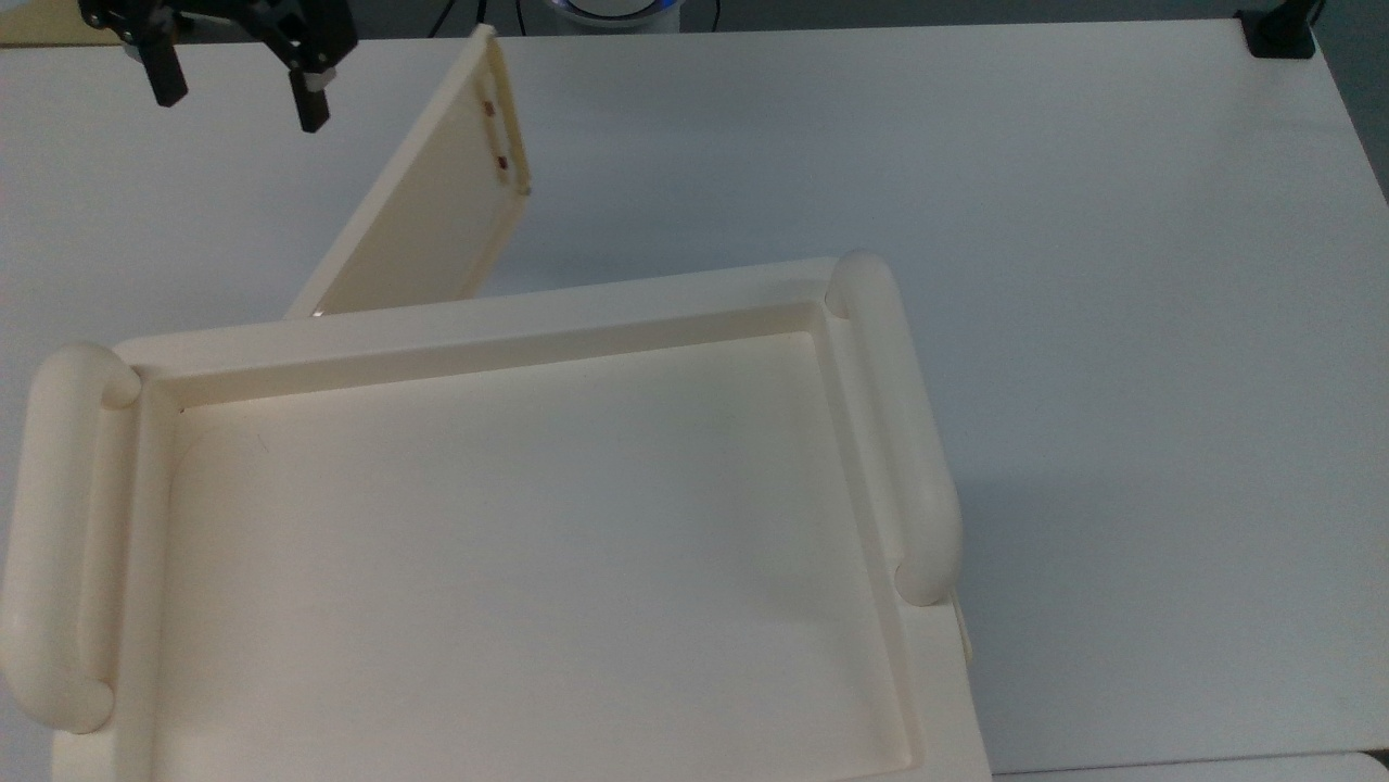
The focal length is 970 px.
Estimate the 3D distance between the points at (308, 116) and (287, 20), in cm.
5.3
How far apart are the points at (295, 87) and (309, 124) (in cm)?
2.3
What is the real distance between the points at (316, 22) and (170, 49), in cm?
12.0
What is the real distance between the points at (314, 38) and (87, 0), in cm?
13.4
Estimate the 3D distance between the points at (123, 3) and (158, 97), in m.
0.051
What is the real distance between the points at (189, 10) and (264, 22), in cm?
4.6
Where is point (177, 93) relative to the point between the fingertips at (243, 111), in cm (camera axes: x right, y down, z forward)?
-4.1, -1.1, 0.3
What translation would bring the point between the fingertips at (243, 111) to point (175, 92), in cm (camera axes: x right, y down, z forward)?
-4.1, -1.1, 0.2
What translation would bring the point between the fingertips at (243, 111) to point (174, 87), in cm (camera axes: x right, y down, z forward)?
-4.1, -1.4, -0.1
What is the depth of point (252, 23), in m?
0.511
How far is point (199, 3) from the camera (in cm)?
51.7
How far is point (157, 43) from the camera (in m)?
0.552
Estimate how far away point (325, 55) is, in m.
0.520
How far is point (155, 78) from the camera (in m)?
0.557
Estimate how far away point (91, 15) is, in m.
0.535
